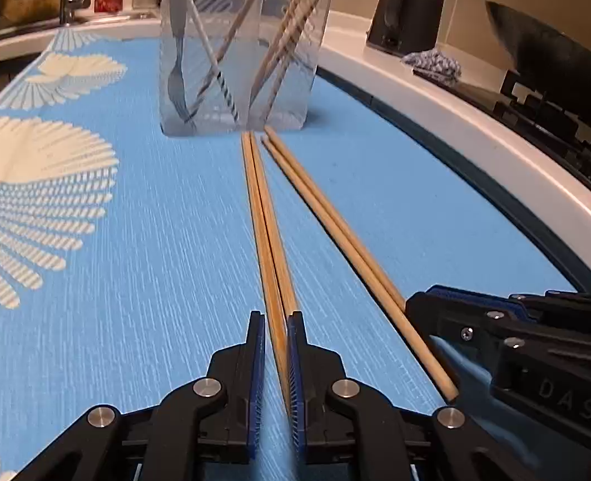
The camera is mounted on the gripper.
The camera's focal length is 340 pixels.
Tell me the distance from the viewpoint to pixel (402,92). 37.8 centimetres
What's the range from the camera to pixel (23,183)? 18.2 centimetres
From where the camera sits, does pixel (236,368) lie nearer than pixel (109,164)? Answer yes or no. yes
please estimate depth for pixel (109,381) 11.1 centimetres
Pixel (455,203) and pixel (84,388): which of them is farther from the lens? pixel (455,203)
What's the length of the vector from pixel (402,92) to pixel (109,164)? 33.6 centimetres
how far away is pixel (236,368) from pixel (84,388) 7.2 centimetres
